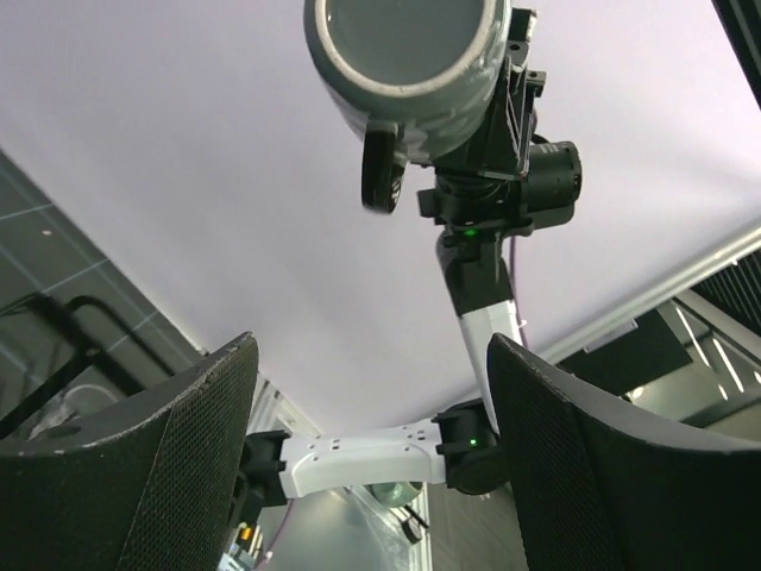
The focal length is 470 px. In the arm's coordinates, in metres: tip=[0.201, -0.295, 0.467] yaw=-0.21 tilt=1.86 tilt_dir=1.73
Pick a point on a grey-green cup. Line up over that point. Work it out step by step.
Grey-green cup: pixel (408, 68)
Spot straight below the gripper: below the picture
Error right in the picture ≈ -0.055 m
Error up in the picture ≈ 0.071 m
Picture right, in the arm's axes = (cos(yaw), sin(yaw)) = (cos(-0.21), sin(-0.21)) = (0.978, -0.208)
Picture up, in the arm's axes = (-sin(yaw), cos(yaw)) = (0.208, 0.978)
Move = error right × picture right + error up × picture up = -0.055 × (0.978, -0.208) + 0.071 × (0.208, 0.978) = (-0.039, 0.081) m
New position = tip + move = (0.201, -0.295) + (-0.039, 0.081) = (0.162, -0.214) m
Length of the move = √((-0.039)² + 0.081²) = 0.090 m
Lined up already (within 0.02 m)? 0.090 ≥ 0.02, so no
